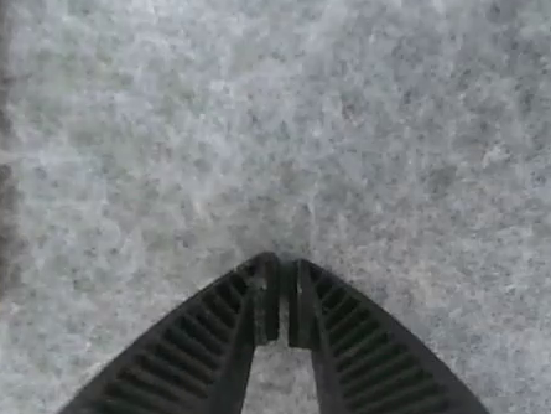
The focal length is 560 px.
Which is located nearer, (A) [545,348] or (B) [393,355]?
(B) [393,355]

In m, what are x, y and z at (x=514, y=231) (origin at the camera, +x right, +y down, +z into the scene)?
(0.051, 0.005, 0.118)

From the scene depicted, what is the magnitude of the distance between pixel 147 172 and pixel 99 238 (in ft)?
0.057

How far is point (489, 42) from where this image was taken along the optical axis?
4.15 inches

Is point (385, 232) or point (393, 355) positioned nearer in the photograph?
point (393, 355)

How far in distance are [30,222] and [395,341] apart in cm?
7.5

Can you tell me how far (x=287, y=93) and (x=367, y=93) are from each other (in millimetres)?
16

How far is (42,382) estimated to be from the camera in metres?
0.127

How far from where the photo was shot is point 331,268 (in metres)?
0.120

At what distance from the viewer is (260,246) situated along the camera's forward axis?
0.387ft

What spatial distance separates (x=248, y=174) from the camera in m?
0.113

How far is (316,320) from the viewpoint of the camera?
102 mm

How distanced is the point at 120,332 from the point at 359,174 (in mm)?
61

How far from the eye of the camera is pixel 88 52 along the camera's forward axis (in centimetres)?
10.7

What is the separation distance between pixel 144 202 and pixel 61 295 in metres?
0.027

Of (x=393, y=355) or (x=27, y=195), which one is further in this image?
(x=27, y=195)

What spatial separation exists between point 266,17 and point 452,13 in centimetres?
3.5

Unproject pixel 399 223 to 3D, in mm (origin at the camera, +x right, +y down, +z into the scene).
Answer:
(26, 4, 117)

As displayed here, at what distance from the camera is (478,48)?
0.106 m

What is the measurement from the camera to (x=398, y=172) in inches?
4.47

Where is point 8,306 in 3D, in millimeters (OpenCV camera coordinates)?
(-56, 21, 122)
